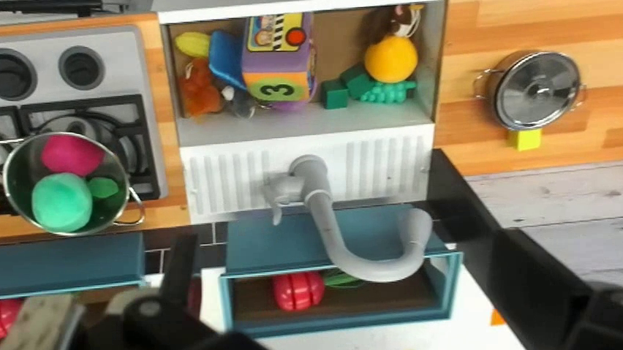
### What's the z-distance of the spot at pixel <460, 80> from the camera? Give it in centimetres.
63.4 centimetres

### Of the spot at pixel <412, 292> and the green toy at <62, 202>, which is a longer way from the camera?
the spot at pixel <412, 292>

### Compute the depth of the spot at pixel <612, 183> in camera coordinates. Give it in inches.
26.3 inches

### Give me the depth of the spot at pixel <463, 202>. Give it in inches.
23.2 inches

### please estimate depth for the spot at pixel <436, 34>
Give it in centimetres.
62.3 centimetres

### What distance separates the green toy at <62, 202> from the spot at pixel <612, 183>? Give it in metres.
0.624 metres

